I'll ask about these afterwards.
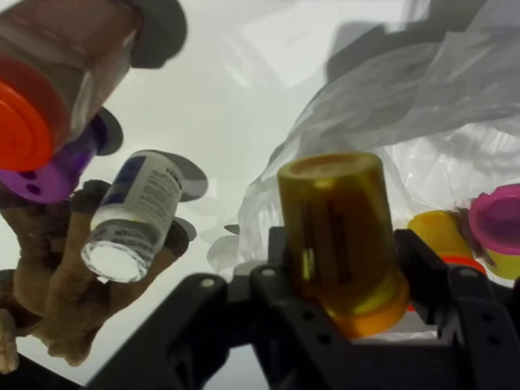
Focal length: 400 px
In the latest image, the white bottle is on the left.
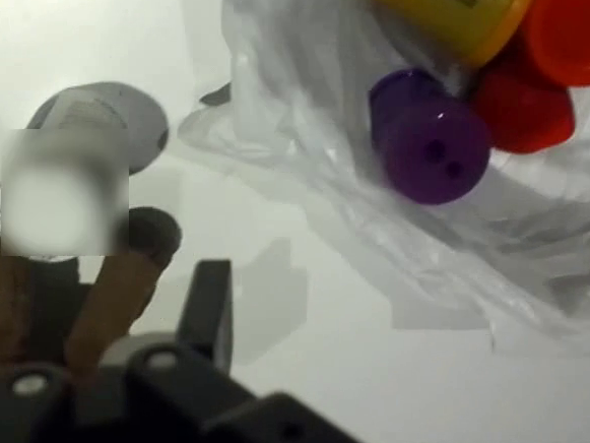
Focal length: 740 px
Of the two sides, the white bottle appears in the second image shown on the left.
